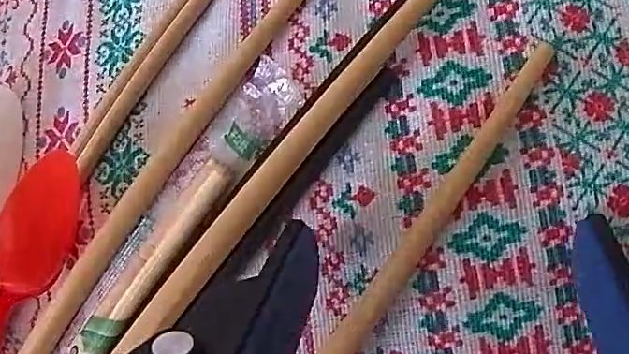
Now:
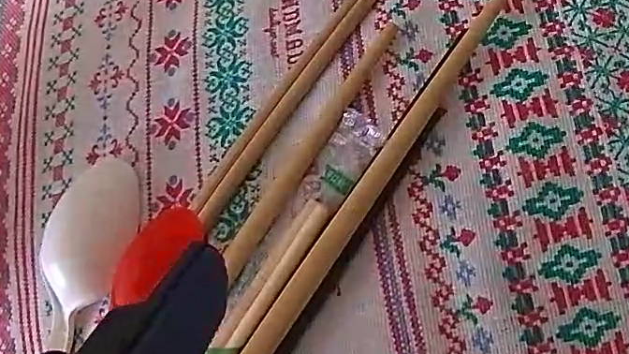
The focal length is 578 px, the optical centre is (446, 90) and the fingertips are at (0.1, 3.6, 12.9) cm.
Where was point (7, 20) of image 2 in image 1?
out of view
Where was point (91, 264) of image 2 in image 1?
out of view
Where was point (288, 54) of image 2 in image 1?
out of view
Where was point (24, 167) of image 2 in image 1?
out of view
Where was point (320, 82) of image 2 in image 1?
[216, 4]
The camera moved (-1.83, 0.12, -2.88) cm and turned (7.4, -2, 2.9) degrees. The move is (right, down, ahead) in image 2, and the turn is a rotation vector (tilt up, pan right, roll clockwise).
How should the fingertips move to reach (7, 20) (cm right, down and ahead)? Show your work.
In image 1: out of view, so can't triangulate
Depth ≈ 21.6 cm
Right of the camera ≈ -21.1 cm
Down from the camera ≈ -3.4 cm
Offset = (right, down, depth) - fingertips = (-21.1, -3.4, 21.6) - (0.1, 3.6, 12.9) = (-21.2, -7.0, 8.7) cm
Is that point where the fingertips would close? no
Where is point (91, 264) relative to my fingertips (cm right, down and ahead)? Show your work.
In image 1: out of view, so can't triangulate
Depth ≈ 15.3 cm
Right of the camera ≈ -11.3 cm
Down from the camera ≈ 5.5 cm
Offset = (right, down, depth) - fingertips = (-11.3, 5.5, 15.3) - (0.1, 3.6, 12.9) = (-11.4, 1.9, 2.4) cm
Is that point where the fingertips would close? no
